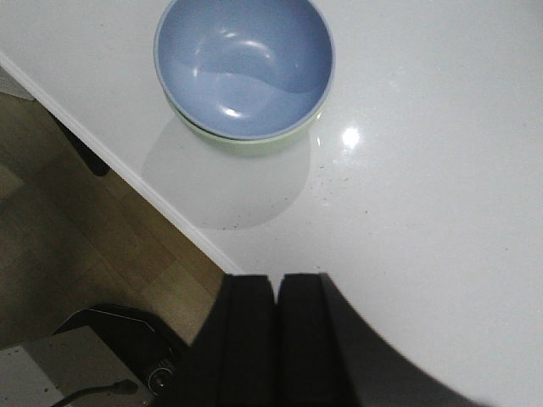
Operator: Find the floor and give the pixel.
Robot: (77, 230)
Operator: For this image, determine the depth of point (251, 271). Tell me briefly.
Robot: Close to 32.1cm.
Operator: Let me check the distance from point (107, 269) to the blue bowl seen at (244, 64). Answer in a sentence.
Robot: They're about 84.7cm apart.
Operator: What's the straight distance from point (428, 49) over to point (368, 220)? Answer in a sentence.
Robot: It comes to 19.5cm.
